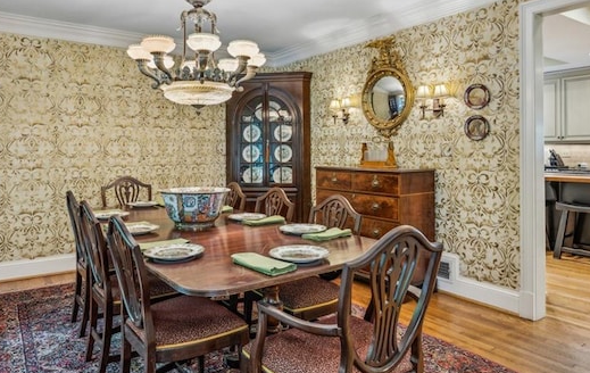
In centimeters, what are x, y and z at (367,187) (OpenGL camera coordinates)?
(65, 0, -391)

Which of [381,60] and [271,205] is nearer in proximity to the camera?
[271,205]

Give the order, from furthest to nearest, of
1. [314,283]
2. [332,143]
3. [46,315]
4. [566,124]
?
1. [566,124]
2. [332,143]
3. [46,315]
4. [314,283]

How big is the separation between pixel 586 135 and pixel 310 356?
709 centimetres

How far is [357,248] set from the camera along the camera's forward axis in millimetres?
2217

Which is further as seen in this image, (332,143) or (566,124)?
(566,124)

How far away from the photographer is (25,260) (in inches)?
167

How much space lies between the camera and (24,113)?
13.6 feet

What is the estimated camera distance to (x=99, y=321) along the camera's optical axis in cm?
311

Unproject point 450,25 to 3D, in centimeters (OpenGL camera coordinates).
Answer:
(134, 139, -372)

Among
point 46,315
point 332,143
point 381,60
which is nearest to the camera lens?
point 46,315

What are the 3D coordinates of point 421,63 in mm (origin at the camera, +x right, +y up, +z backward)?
(1165, 1146, -3994)

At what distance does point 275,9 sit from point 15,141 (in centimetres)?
287

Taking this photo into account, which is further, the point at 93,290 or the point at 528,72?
the point at 528,72

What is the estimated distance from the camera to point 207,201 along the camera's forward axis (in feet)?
8.57

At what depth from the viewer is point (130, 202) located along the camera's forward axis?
160 inches

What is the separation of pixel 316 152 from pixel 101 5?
2.81 metres

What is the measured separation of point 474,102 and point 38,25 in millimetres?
4203

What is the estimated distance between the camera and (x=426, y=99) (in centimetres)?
393

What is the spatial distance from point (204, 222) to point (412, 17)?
2778 mm

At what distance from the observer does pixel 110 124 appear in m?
4.64

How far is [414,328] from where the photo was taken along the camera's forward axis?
161 cm

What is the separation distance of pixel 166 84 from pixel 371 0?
2029 millimetres
